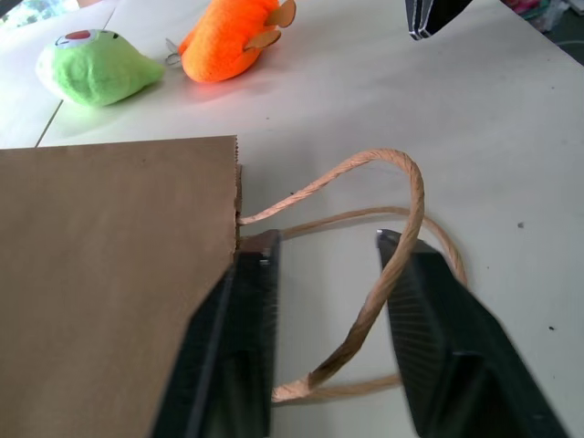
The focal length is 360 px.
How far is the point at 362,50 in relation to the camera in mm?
275

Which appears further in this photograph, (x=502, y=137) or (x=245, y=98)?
(x=245, y=98)

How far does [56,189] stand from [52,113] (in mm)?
176

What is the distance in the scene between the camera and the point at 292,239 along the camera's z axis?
0.565ft

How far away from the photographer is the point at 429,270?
0.074m

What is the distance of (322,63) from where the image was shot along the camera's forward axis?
0.275 meters

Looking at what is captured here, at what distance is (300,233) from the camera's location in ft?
0.569

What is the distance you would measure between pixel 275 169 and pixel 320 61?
121 millimetres

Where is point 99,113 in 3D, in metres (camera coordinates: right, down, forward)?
(-0.162, -0.089, 0.303)

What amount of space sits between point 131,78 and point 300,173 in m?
0.194

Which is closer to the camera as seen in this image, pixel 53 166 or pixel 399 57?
pixel 53 166

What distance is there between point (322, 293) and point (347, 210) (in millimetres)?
45

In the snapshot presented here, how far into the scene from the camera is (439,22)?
145 millimetres

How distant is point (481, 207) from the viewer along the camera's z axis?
16.5cm

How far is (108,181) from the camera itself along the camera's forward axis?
190 mm

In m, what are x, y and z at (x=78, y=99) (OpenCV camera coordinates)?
(-0.174, -0.098, 0.292)

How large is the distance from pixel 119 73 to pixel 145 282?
0.216 m

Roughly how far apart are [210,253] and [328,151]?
9.3 centimetres

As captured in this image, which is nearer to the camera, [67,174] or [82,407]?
[82,407]

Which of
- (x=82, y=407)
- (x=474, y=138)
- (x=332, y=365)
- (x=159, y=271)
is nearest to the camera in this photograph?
(x=332, y=365)

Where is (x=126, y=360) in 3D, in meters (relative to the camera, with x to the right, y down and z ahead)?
(-0.059, 0.051, 0.127)

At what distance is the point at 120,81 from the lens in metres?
0.295

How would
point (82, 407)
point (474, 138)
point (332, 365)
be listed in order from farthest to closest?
point (474, 138) → point (82, 407) → point (332, 365)
